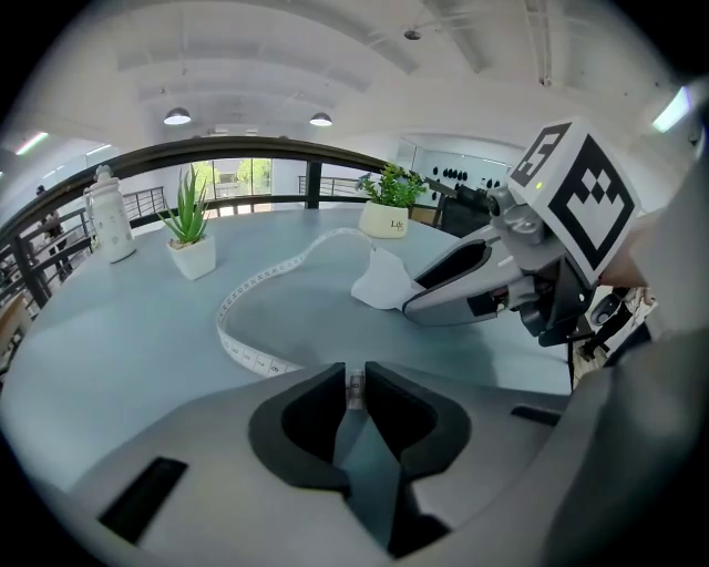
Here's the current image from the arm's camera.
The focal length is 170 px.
**What's the camera's distance to the spot at pixel column 411, row 364?**
4.8 inches

**Tell me how far it is between the spot at pixel column 357, row 141 and the tape located at column 246, row 352.**
218.1 inches

**Is the gap between the camera and the spot at pixel column 437, row 322 smaller than 10 inches?**
Yes

**Compute the depth of the tape located at column 246, row 352 in camera coordinates.**
4.2 inches

**What's the camera's distance to the spot at pixel column 271, row 370?**
4.0 inches

